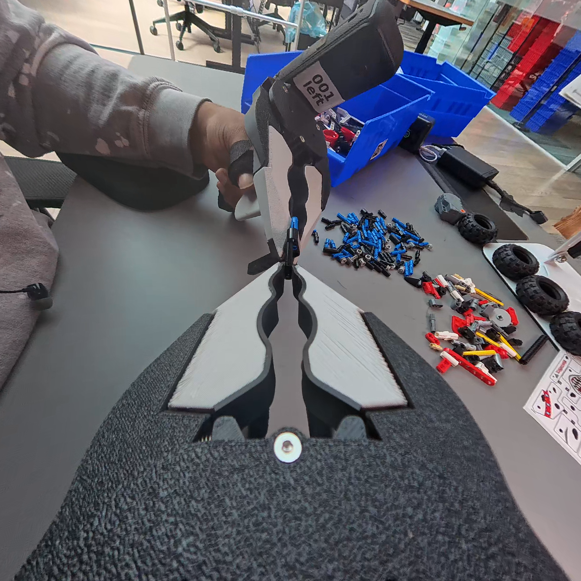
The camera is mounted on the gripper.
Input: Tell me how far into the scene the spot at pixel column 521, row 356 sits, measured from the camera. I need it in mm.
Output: About 281 mm from the camera.
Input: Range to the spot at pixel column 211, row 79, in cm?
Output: Its depth is about 53.2 cm.
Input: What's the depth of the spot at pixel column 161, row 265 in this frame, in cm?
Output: Its depth is about 25.0 cm.
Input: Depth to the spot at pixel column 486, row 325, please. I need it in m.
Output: Estimated at 0.292 m.
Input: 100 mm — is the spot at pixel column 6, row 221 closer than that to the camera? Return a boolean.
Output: False
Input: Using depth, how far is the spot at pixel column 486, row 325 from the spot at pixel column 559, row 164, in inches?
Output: Around 166.9 in, point to point.
